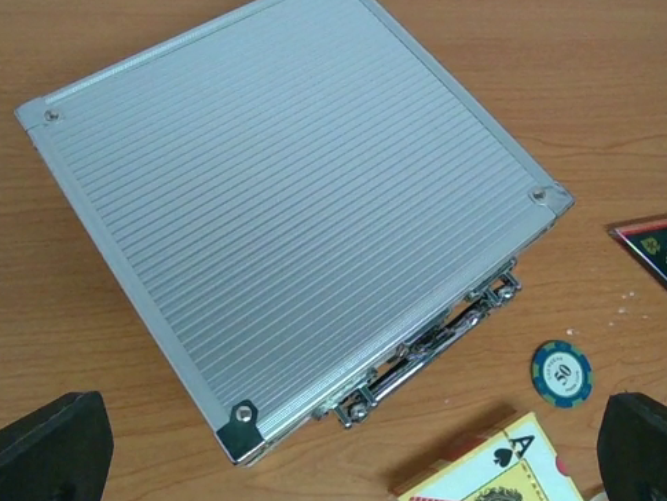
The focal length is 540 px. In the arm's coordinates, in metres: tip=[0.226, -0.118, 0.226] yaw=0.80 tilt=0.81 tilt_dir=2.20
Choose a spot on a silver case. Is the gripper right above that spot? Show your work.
Silver case: at (293, 192)
Going straight down, the gripper lands at: (296, 432)
Gap right in the picture ≈ -0.005 m
Gap up in the picture ≈ 0.108 m
Picture right, in the arm's axes = (cos(yaw), sin(yaw)) = (cos(0.80), sin(0.80)) = (0.697, 0.717)
Picture up, in the arm's axes = (-sin(yaw), cos(yaw)) = (-0.717, 0.697)
Move = gap right × picture right + gap up × picture up = -0.005 × (0.697, 0.717) + 0.108 × (-0.717, 0.697) = (-0.081, 0.072) m
New position = tip + move = (0.226, -0.118) + (-0.081, 0.072) = (0.145, -0.046) m
Length of the move = √((-0.081)² + 0.072²) = 0.108 m
Lined up (within 0.02 m)? 0.108 ≥ 0.02, so no
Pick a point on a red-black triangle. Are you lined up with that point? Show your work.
Red-black triangle: at (660, 242)
Going straight down, the gripper lands at: (296, 432)
Gap right in the picture ≈ 0.253 m
Gap up in the picture ≈ 0.123 m
Picture right, in the arm's axes = (cos(yaw), sin(yaw)) = (cos(0.80), sin(0.80)) = (0.697, 0.717)
Picture up, in the arm's axes = (-sin(yaw), cos(yaw)) = (-0.717, 0.697)
Move = gap right × picture right + gap up × picture up = 0.253 × (0.697, 0.717) + 0.123 × (-0.717, 0.697) = (0.088, 0.267) m
New position = tip + move = (0.226, -0.118) + (0.088, 0.267) = (0.314, 0.149) m
Length of the move = √(0.088² + 0.267²) = 0.281 m
Lined up (within 0.02 m)? 0.281 ≥ 0.02, so no
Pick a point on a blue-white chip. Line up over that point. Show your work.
Blue-white chip: at (563, 375)
Going straight down, the gripper lands at: (296, 432)
Gap right in the picture ≈ 0.167 m
Gap up in the picture ≈ 0.033 m
Picture right, in the arm's axes = (cos(yaw), sin(yaw)) = (cos(0.80), sin(0.80)) = (0.697, 0.717)
Picture up, in the arm's axes = (-sin(yaw), cos(yaw)) = (-0.717, 0.697)
Move = gap right × picture right + gap up × picture up = 0.167 × (0.697, 0.717) + 0.033 × (-0.717, 0.697) = (0.093, 0.143) m
New position = tip + move = (0.226, -0.118) + (0.093, 0.143) = (0.319, 0.025) m
Length of the move = √(0.093² + 0.143²) = 0.171 m
Lined up before moving (within 0.02 m)? 0.171 ≥ 0.02, so no
